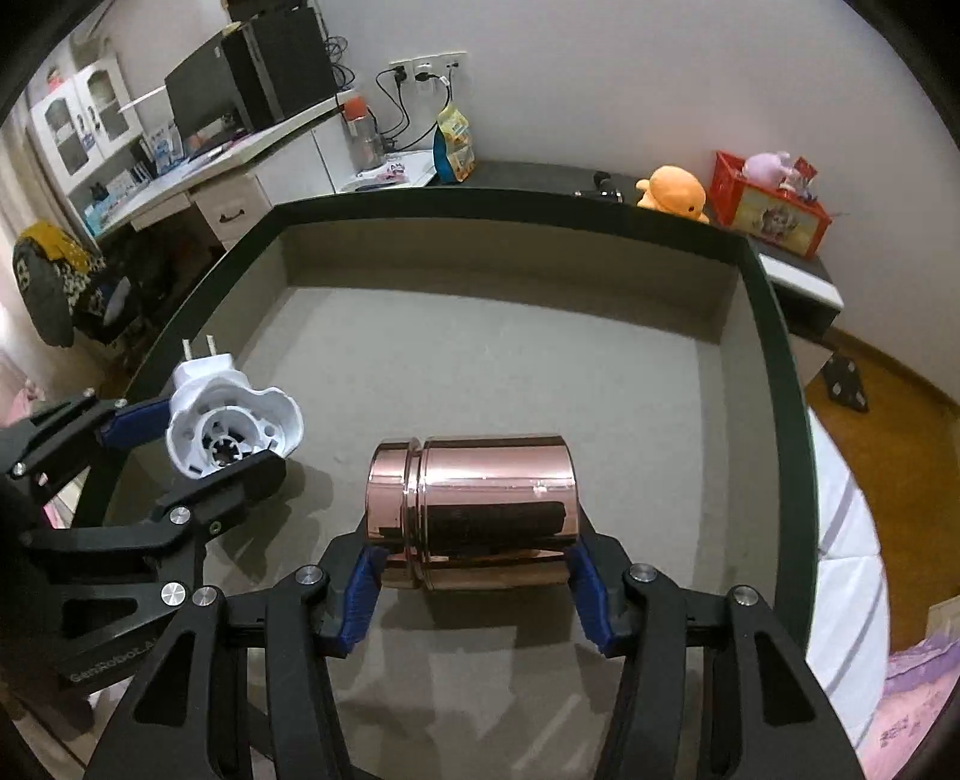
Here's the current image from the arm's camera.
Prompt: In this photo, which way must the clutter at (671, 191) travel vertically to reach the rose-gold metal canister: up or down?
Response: down

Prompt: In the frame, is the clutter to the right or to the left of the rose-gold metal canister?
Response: right

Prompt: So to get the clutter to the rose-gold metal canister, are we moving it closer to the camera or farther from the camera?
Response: closer

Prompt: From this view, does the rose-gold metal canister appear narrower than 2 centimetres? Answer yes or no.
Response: no

